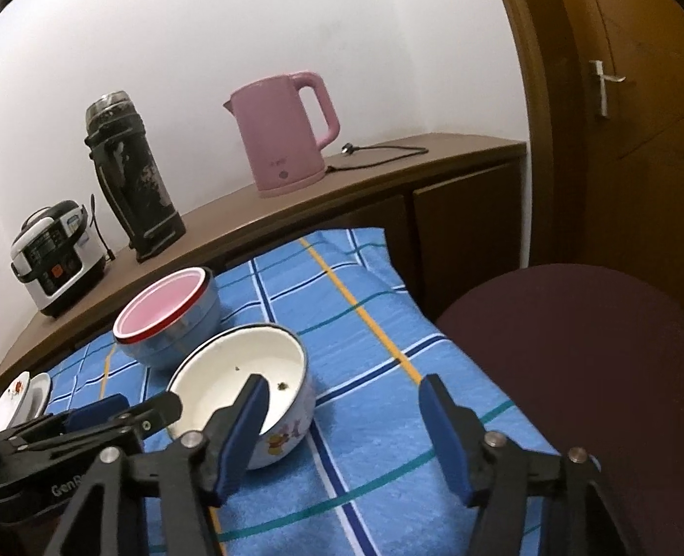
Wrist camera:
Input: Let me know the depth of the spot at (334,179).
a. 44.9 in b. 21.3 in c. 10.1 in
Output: b
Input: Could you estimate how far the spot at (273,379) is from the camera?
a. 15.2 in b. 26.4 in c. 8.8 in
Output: c
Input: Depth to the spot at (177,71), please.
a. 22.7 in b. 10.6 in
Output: a
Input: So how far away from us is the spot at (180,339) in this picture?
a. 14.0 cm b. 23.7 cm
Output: b
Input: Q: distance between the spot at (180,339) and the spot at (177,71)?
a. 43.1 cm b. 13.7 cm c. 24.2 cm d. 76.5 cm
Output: d
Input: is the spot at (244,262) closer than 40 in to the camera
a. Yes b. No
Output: a
